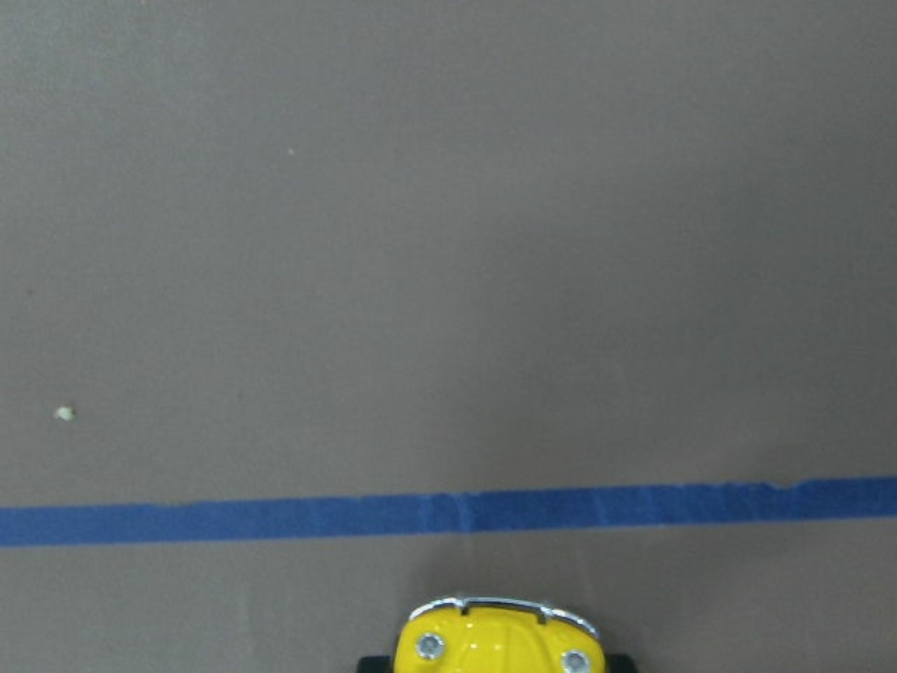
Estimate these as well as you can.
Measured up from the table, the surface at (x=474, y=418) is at 0 in.
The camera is 6 in above the table.
